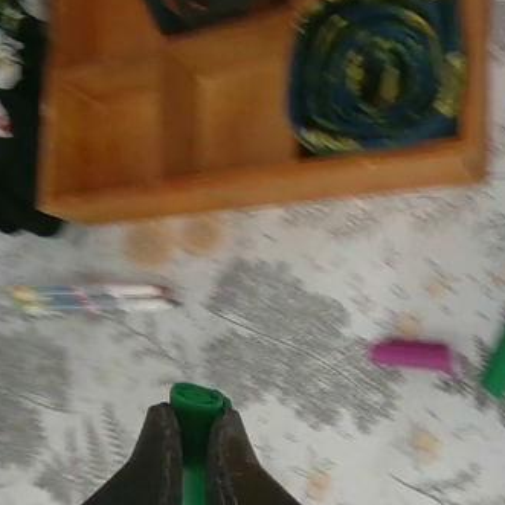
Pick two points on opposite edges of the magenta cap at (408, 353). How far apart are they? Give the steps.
Real size ~ 4.0 cm
Opposite edges: (371, 349), (452, 359)
Apparent size = sqrt((452 - 371)**2 + (359 - 349)**2) = 82 px
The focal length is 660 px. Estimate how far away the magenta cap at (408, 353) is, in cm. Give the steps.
Distance = focal length * real size / apparent size = 660 * 4.0 / 82 = 32.2 cm
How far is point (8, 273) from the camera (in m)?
0.502
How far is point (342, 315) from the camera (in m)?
0.365
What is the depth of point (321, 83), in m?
0.330
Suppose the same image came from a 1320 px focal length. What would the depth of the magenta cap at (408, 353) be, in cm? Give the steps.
Distance = focal length * real size / apparent size = 1320 * 4.0 / 82 = 64.4 cm
